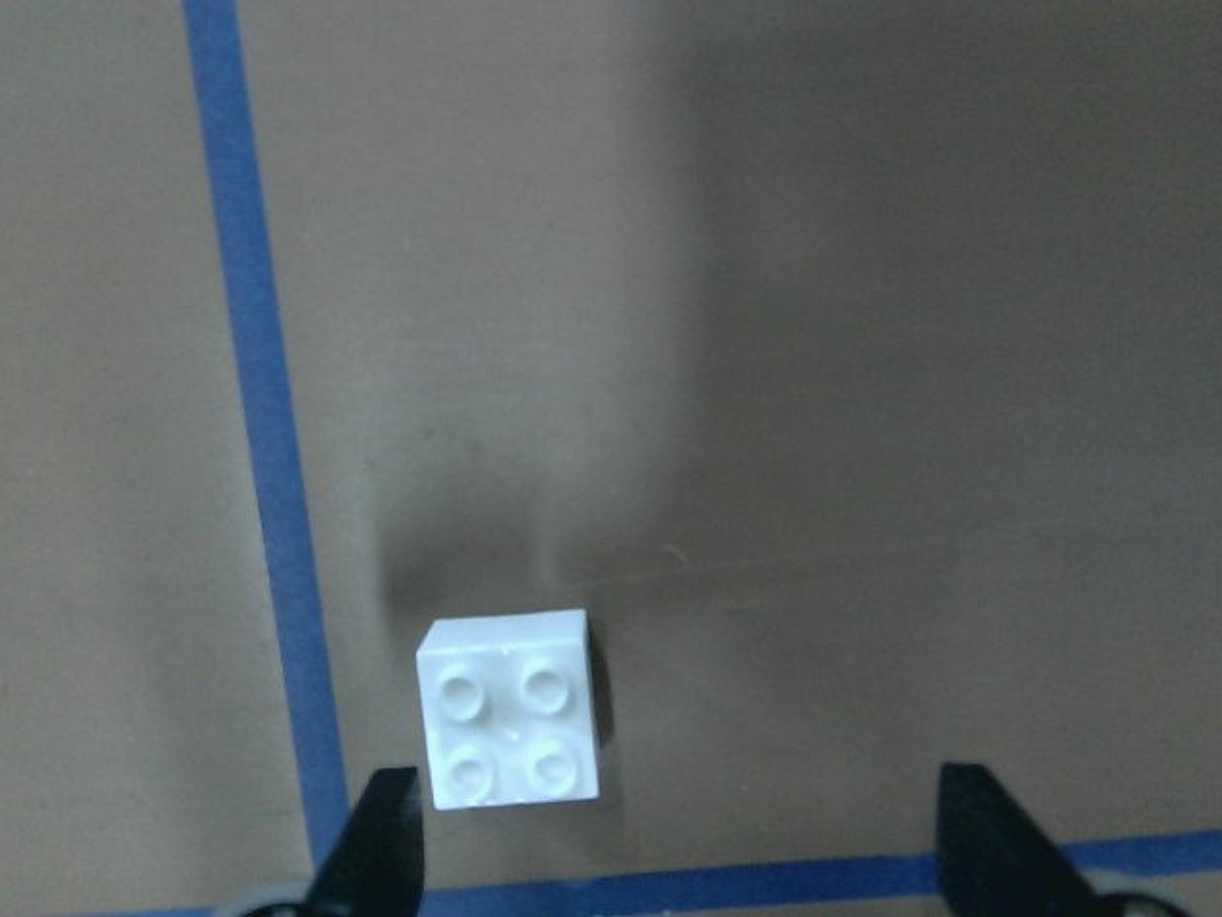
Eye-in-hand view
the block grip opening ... 3.1 cm
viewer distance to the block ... 16.5 cm
